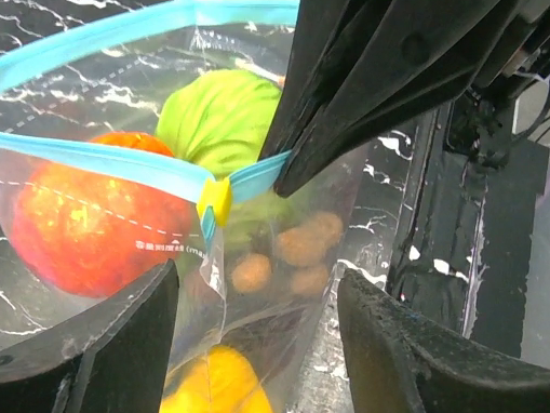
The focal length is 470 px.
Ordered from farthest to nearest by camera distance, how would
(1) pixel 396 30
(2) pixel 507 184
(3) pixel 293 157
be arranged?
(2) pixel 507 184
(3) pixel 293 157
(1) pixel 396 30

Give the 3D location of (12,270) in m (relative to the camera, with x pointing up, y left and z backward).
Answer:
(-0.056, 0.227, -0.394)

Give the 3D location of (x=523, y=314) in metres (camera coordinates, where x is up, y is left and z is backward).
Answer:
(-0.101, -0.232, -0.438)

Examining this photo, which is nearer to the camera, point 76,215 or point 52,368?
point 52,368

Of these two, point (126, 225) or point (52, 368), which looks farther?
point (126, 225)

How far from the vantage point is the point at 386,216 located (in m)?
0.46

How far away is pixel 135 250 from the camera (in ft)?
0.57

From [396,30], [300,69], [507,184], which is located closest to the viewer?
[396,30]

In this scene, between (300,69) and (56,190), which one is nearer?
(300,69)

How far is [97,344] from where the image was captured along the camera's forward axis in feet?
0.28

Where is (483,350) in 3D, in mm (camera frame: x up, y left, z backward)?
(-26, -38, -85)

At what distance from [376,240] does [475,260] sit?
0.10 meters

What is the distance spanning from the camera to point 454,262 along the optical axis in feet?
1.49

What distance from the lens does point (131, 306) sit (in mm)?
107

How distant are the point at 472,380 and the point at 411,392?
1.6cm

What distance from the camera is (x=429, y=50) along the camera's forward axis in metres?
0.12

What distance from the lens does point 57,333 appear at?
91 millimetres

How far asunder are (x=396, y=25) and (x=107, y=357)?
10.0 cm

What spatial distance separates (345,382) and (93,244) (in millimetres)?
287

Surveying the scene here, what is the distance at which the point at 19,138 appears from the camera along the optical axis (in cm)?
16.3

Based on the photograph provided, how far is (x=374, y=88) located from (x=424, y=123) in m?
0.41

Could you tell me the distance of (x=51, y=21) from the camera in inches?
20.00

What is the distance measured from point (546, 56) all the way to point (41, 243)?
0.44 meters
